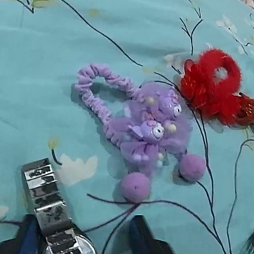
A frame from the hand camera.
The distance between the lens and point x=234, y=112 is 17.3 cm.
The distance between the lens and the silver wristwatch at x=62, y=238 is 9.9 cm.
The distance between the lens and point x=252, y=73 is 23.7 cm.
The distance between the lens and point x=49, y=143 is 12.2 cm.
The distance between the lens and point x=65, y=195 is 11.4 cm.
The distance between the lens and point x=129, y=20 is 18.4 cm.
